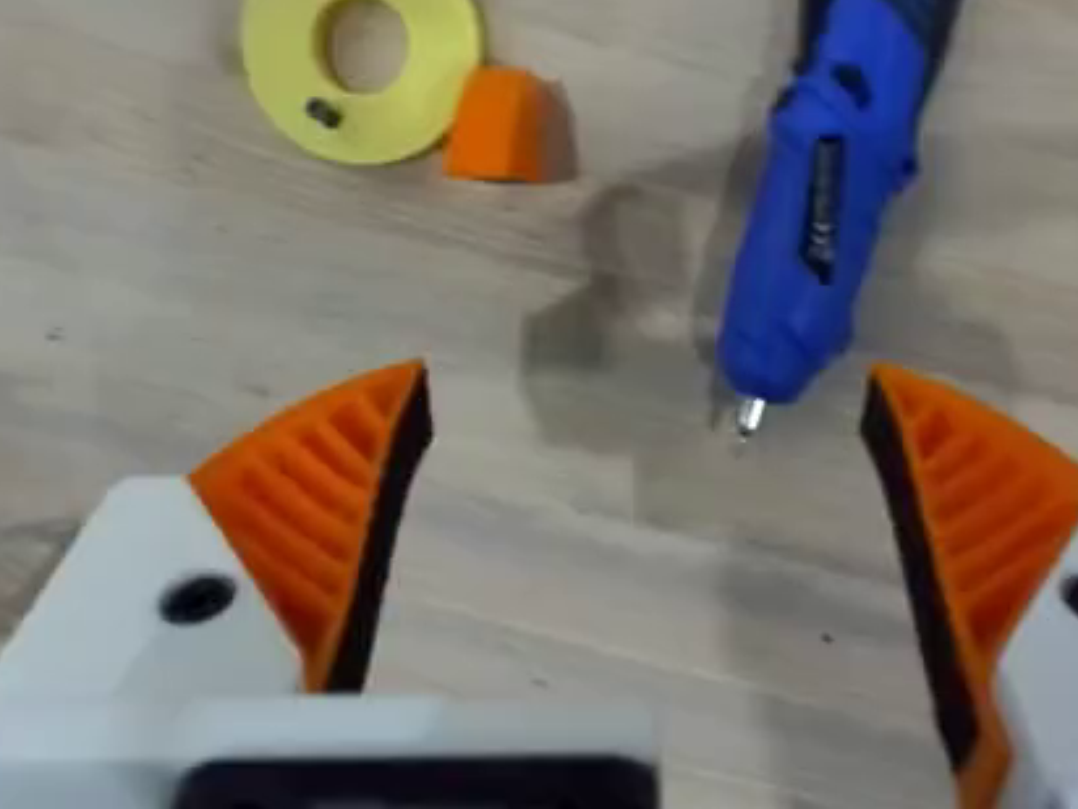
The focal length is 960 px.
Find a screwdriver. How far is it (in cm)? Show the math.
Pixel: (880, 9)
Edges: (767, 129), (916, 168)
Apparent span = √((916 − 767)² + (168 − 129)²) = 154 px
Physical span ≈ 5.5 cm
Depth = focal length × physical span ÷ apparent span = 960 × 5.5 ÷ 154 = 34.3 cm
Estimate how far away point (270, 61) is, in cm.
35.6
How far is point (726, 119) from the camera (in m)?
0.37
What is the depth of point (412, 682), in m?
0.40
